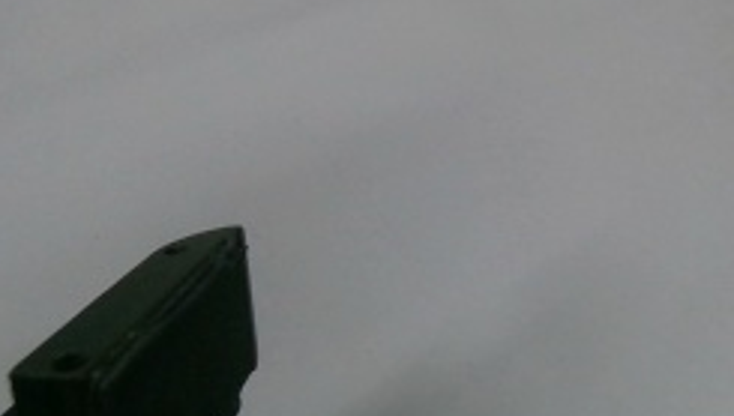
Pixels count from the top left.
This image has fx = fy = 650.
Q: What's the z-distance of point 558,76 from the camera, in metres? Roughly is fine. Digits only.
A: 0.20
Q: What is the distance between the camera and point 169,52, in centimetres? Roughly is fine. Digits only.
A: 21
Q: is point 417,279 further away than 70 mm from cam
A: yes
